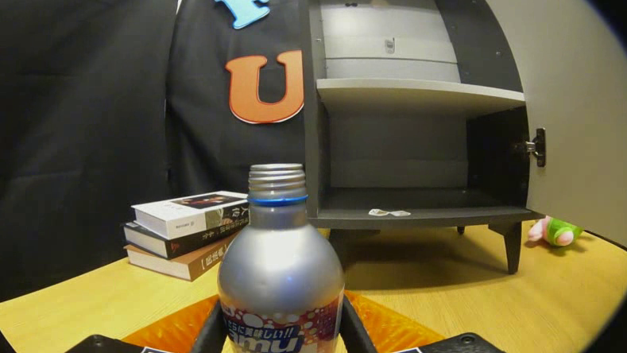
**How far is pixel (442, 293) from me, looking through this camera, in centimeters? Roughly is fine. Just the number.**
31

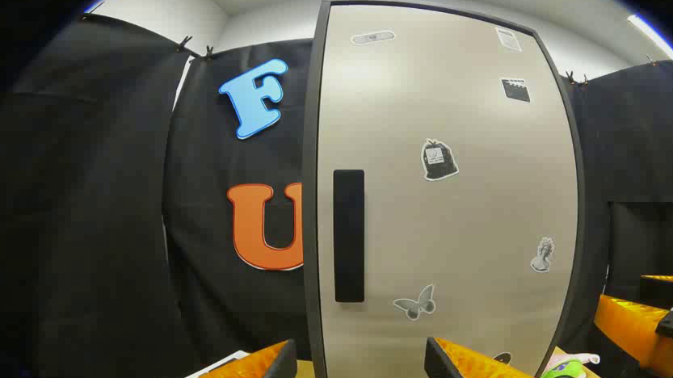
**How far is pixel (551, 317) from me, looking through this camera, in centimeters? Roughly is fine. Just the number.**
22

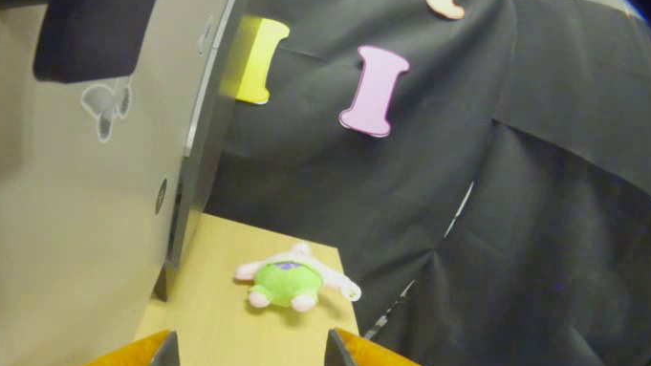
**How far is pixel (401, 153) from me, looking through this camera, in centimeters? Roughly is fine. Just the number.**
73

